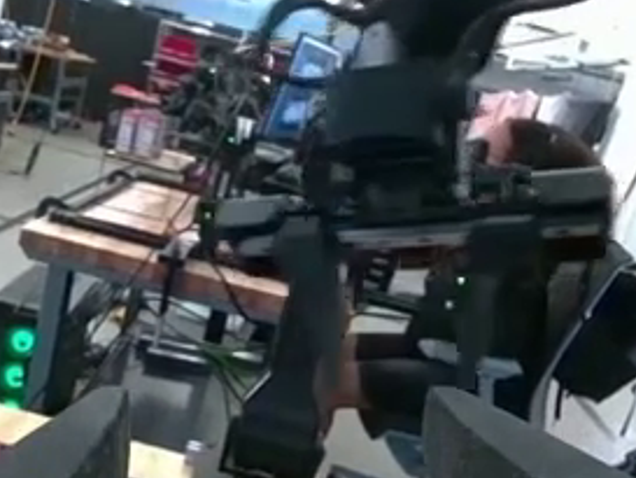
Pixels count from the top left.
(1) I'm trying to figure out if the spot at pixel x=66, y=350 or the spot at pixel x=369, y=208 is closer to the camera. Which?
Solution: spot at pixel x=369, y=208
(2) Find the depth of the spot at pixel x=192, y=423. Report lengths in m.
Solution: 2.52
(3) What distance is there between the spot at pixel x=192, y=423 and the spot at pixel x=54, y=367, in m?
Solution: 0.70
(4) At what distance from the camera does the spot at pixel x=152, y=10 appear, in m?
Solution: 5.29
(5) Depth reading at the spot at pixel x=54, y=367, in m?
Solution: 1.94
(6) Which is closer to where the photo was taken from, the spot at pixel x=5, y=152 or the spot at pixel x=499, y=225?
Solution: spot at pixel x=499, y=225
(7) How far is it from the spot at pixel x=369, y=208 over to the spot at pixel x=5, y=152, in m?
Solution: 5.65
